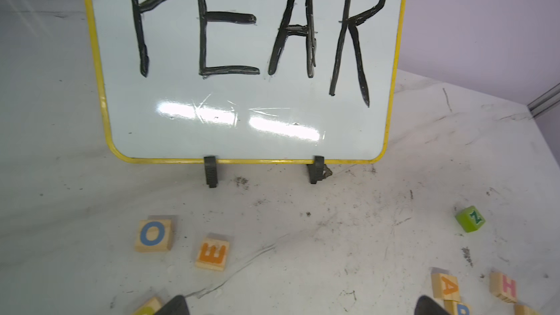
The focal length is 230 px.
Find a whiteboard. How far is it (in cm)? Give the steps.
Position in the image: (177, 116)
Opposite edges: (96, 73), (394, 73)
Apparent size = 394 − 96 = 298 px
Physical size ≈ 35.0 cm
Distance = focal length × physical size / apparent size = 230 × 35.0 / 298 = 27.0 cm
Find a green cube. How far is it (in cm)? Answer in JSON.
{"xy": [471, 219], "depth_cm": 35.7}
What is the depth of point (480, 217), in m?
0.365
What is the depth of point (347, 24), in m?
0.281
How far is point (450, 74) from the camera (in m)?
0.552
